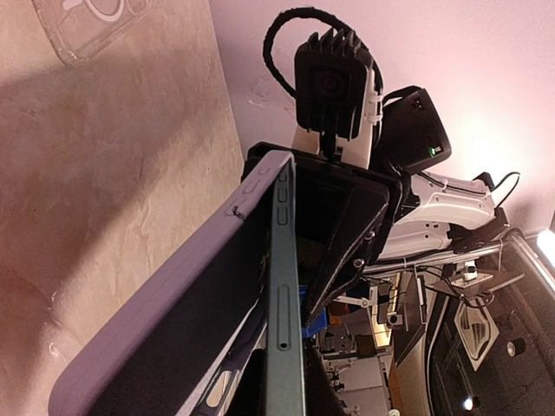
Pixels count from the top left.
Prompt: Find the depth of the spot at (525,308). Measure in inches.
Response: 96 inches

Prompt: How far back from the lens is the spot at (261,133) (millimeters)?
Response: 632 millimeters

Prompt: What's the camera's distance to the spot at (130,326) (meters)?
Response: 0.06 meters

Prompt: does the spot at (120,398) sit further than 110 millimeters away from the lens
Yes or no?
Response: No

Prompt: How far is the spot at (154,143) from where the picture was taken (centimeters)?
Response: 24 centimeters

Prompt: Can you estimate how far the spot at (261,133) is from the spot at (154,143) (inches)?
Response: 16 inches

